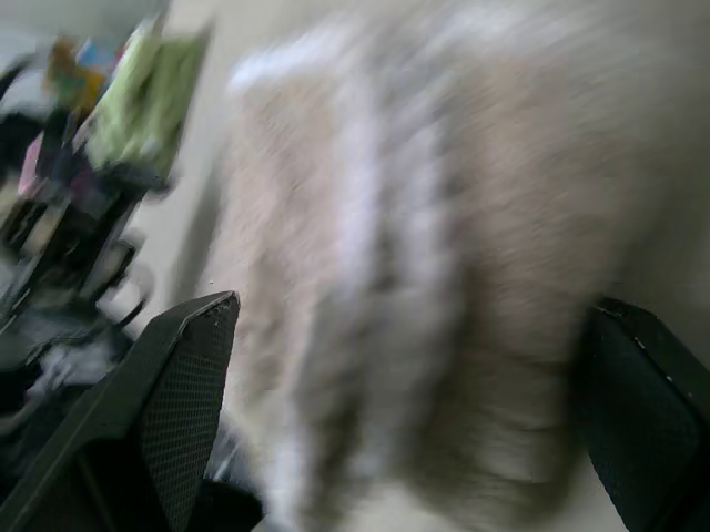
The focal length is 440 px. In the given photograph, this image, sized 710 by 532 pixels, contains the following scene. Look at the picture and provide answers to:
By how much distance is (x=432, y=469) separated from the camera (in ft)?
0.270

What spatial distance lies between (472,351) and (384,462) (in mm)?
28

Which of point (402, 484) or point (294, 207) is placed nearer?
point (402, 484)

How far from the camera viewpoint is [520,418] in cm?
7.9

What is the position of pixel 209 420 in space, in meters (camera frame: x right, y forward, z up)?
(-0.026, 0.082, -0.029)

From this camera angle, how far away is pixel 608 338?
0.243ft

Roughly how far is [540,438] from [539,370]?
1.2 cm

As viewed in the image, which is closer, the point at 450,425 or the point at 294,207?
the point at 450,425

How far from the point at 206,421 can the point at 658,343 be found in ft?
0.256

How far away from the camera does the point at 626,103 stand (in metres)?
0.073

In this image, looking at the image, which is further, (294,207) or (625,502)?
(294,207)

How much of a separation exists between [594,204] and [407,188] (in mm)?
32

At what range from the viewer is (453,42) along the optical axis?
0.086 m

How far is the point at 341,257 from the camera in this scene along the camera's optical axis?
0.303ft

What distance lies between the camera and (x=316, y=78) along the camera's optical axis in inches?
4.35

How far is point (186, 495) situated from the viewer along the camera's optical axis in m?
0.073

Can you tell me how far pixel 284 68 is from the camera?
0.121 metres

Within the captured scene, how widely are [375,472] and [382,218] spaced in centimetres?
5.0

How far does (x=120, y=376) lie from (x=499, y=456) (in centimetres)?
6.6

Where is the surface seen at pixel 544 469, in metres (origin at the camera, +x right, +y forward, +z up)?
(0.036, 0.080, -0.037)

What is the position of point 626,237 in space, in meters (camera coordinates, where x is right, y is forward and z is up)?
(0.048, 0.075, 0.005)
